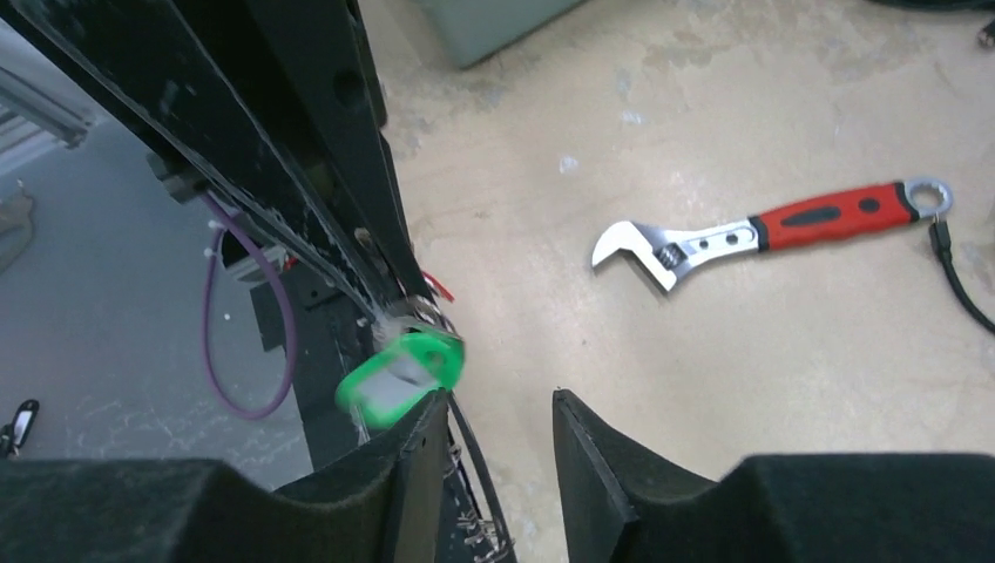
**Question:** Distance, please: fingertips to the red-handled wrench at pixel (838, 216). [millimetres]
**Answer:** 332

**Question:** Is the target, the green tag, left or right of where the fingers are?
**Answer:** left

